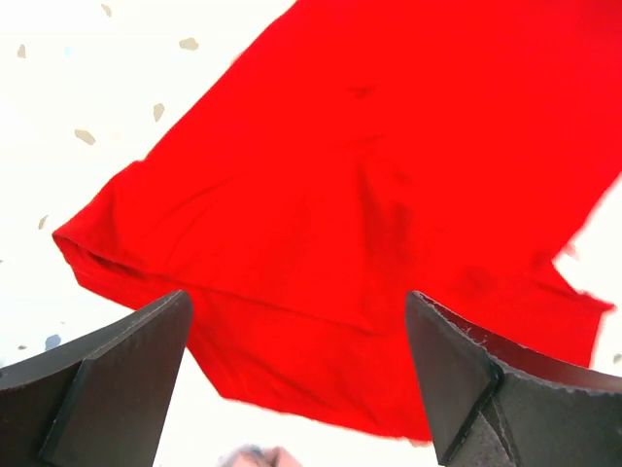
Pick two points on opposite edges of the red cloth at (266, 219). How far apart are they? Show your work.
True size ≈ 43.8 cm
Opposite edges: (71, 219), (584, 219)
Size in pixels = 584 − 71 = 513 px
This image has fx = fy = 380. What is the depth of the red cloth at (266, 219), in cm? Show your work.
Distance from the camera = focal length × true size ÷ size in pixels = 380 × 43.8 ÷ 513 = 32.4 cm
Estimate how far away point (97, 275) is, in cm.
29.1
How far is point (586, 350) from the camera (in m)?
0.339
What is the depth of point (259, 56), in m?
0.313
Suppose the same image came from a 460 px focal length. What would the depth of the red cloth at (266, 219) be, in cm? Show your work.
Distance from the camera = focal length × true size ÷ size in pixels = 460 × 43.8 ÷ 513 = 39.3 cm
